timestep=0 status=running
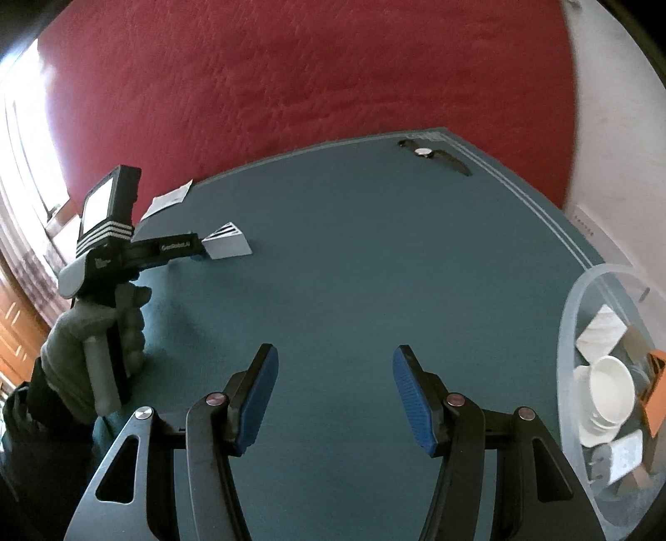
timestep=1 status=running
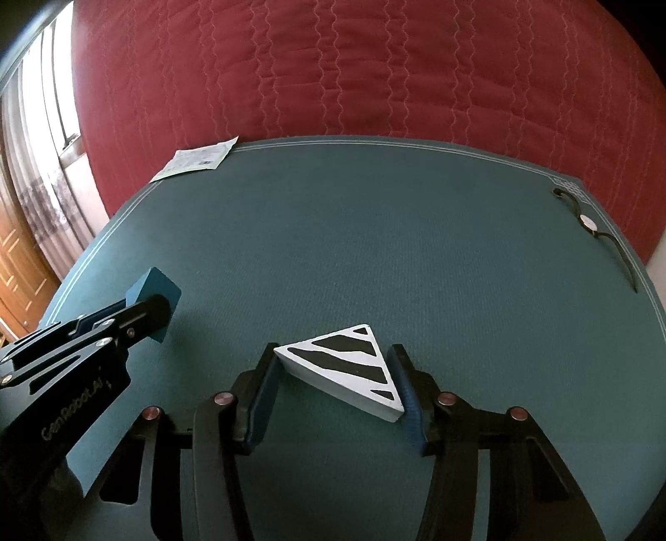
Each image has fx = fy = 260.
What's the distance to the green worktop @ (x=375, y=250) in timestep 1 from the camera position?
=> About 0.178 m.
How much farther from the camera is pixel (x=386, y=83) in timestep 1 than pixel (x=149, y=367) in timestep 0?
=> 0.095 m.
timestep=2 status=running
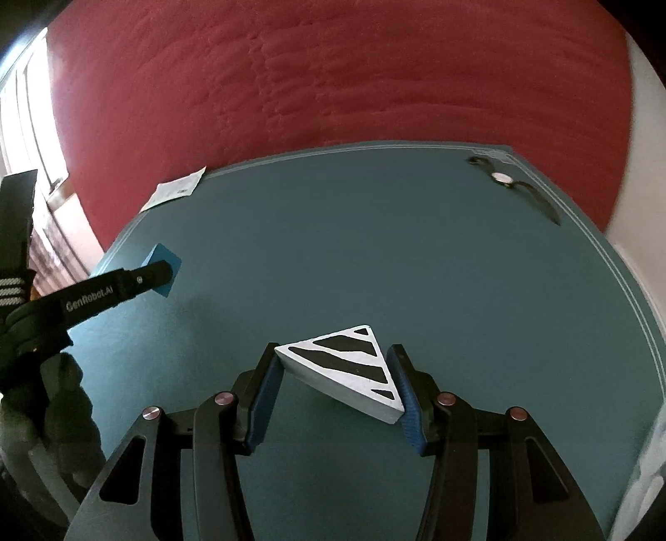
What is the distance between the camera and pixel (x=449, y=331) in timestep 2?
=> About 0.152 m.
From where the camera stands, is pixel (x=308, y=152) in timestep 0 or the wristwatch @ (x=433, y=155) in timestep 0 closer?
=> The wristwatch @ (x=433, y=155) in timestep 0.
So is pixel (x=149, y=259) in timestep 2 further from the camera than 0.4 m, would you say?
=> No.
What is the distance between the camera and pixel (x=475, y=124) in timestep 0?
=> About 0.474 m.
